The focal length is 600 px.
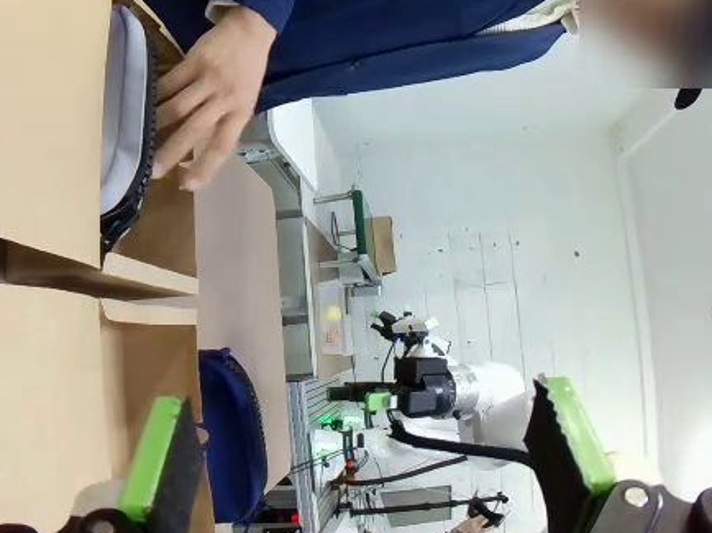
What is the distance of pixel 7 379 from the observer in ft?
0.805

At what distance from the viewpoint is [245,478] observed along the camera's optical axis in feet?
2.284

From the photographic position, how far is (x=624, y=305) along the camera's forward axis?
3.475 meters

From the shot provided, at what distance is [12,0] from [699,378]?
3256 millimetres

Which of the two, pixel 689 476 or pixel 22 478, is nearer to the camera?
pixel 22 478

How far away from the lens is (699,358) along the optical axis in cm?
273.9

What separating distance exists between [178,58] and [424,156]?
336.9 cm

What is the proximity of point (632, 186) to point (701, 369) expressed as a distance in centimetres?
130.1

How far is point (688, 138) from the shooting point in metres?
2.732

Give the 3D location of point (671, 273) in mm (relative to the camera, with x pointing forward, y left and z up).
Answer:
(3041, -1785, -46)

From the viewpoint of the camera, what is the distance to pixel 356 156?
3.906 m

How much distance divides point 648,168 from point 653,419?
1517 millimetres

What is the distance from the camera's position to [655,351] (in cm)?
325.7

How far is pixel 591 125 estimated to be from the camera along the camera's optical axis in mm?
3662

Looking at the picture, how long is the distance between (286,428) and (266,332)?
0.210m

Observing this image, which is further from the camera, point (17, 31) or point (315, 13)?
point (315, 13)

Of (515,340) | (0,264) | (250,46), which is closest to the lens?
(0,264)

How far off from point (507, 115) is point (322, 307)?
2.080m

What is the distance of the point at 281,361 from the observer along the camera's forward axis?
1.158 m

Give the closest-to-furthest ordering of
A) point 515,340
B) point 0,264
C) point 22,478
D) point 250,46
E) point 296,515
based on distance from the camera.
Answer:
point 22,478, point 0,264, point 250,46, point 296,515, point 515,340

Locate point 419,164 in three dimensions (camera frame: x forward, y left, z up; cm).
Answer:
(383.7, -41.5, 66.3)

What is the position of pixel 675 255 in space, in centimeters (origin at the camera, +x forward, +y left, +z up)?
(298.7, -177.6, 5.4)

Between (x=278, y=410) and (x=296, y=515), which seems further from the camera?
(x=296, y=515)
